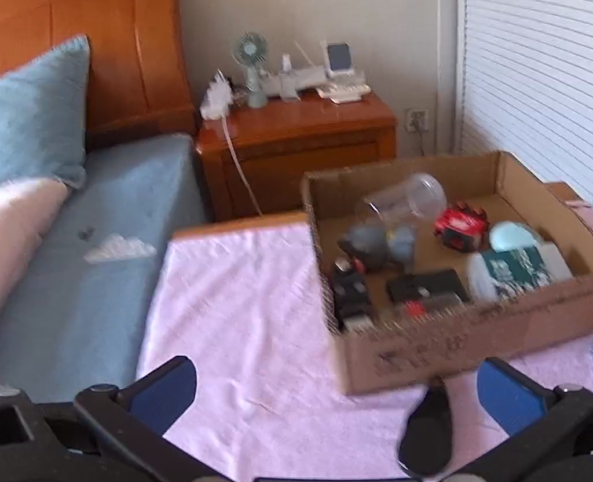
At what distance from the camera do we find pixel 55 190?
2.702 ft

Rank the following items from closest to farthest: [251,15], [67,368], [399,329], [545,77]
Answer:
1. [399,329]
2. [67,368]
3. [545,77]
4. [251,15]

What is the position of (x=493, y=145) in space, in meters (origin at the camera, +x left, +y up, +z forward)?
(-0.573, 0.289, 1.156)

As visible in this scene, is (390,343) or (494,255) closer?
(390,343)

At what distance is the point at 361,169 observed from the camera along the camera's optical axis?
1.571 feet

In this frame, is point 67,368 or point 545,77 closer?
point 67,368

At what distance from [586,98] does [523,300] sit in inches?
26.36

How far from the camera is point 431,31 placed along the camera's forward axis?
4.029 ft

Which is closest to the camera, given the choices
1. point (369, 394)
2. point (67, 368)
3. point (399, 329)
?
point (399, 329)

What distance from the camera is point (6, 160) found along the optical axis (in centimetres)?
82.6

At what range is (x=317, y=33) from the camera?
3.950 ft

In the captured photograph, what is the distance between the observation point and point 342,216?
0.505 meters

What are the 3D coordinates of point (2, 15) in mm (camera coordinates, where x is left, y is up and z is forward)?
(887, 669, 923)

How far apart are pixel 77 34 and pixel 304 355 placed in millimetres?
1088

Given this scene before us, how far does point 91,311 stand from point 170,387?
526mm

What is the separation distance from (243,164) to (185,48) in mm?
470

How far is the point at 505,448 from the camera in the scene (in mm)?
64

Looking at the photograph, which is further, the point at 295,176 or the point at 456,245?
the point at 295,176

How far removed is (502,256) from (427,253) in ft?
0.317

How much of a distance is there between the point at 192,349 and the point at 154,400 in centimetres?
28.5

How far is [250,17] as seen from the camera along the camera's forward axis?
115.0 centimetres

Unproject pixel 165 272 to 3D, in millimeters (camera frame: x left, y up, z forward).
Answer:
(152, -35, 483)

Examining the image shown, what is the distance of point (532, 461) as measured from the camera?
59 millimetres
